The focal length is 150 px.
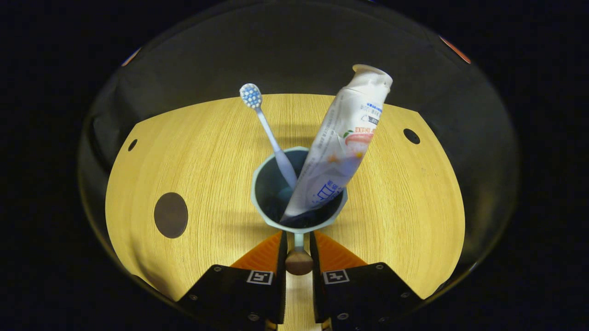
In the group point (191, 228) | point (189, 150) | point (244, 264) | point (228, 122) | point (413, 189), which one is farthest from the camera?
point (228, 122)

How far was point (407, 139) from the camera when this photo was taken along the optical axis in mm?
256

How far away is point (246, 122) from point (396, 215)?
0.321m

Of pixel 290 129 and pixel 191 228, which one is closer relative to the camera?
pixel 191 228

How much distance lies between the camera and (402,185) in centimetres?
20.3

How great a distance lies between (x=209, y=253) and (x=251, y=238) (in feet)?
0.237

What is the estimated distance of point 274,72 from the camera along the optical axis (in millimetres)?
247

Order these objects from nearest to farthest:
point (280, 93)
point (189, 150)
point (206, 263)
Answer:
1. point (206, 263)
2. point (189, 150)
3. point (280, 93)

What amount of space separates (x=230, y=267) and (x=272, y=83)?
365mm

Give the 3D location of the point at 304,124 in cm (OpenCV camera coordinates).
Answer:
(1.6, -9.6, 26.3)

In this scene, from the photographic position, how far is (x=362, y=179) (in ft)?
0.681

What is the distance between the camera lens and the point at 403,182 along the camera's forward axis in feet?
0.675

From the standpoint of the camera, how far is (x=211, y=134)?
0.244 m

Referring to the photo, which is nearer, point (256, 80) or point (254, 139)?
point (254, 139)

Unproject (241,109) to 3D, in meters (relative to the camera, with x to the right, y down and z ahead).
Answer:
(-0.119, -0.148, 0.281)

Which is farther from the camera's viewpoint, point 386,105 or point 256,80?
point 386,105

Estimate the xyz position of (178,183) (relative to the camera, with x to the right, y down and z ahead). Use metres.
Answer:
(-0.201, 0.027, 0.190)

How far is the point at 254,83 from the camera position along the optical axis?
27.6 cm

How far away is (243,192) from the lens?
0.631 feet

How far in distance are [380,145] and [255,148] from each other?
0.227m

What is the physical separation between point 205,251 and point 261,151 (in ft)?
0.642

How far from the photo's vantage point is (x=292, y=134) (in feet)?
0.820

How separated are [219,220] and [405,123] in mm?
457
